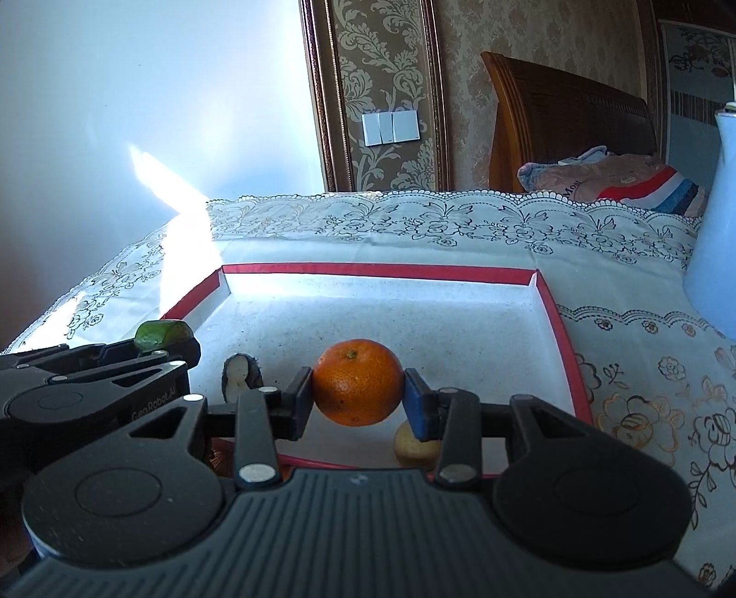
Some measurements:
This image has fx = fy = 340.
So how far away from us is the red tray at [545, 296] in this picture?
I'd estimate 24.3 cm.
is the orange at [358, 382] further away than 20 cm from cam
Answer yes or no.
No.
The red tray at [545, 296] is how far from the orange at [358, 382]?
It's about 19.3 cm.
